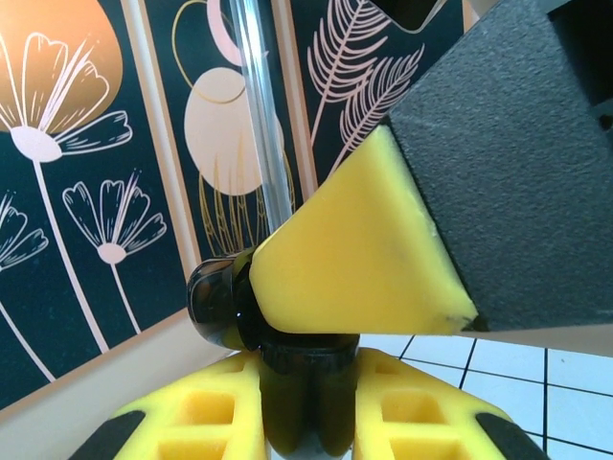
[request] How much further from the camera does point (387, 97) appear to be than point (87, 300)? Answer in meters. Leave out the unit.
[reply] 0.158
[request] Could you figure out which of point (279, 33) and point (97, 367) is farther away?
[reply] point (279, 33)
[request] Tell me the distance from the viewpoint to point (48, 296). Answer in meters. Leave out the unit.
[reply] 0.483
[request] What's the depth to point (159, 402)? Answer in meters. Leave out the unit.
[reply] 0.066
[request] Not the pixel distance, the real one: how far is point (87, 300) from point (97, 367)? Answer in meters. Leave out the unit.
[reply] 0.097
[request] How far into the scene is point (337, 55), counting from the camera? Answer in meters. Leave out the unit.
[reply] 0.708
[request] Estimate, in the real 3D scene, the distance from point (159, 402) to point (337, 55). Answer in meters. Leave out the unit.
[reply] 0.742
